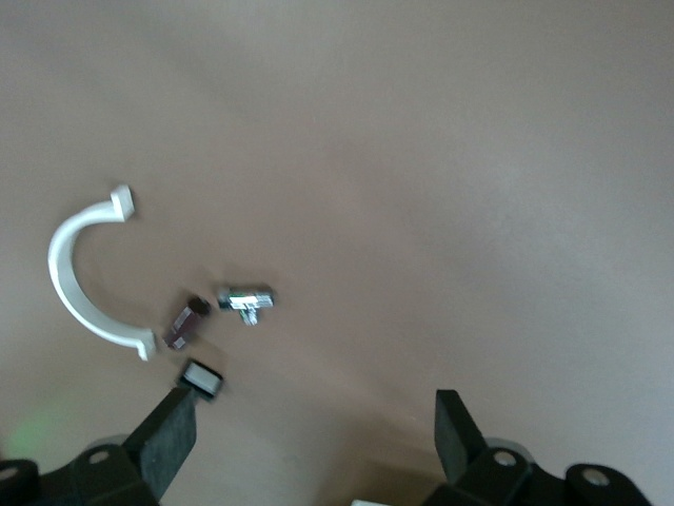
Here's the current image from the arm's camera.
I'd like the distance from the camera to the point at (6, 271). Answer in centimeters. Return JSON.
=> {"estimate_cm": 45.6}
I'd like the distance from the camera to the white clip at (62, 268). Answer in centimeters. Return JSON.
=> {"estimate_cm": 43.9}
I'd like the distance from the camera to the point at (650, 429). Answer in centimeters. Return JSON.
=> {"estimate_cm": 53.4}
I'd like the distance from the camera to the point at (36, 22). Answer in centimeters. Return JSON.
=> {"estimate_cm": 35.5}
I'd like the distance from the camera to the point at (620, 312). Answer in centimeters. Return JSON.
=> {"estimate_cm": 46.2}
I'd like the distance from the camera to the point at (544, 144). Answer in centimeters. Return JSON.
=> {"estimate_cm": 38.8}
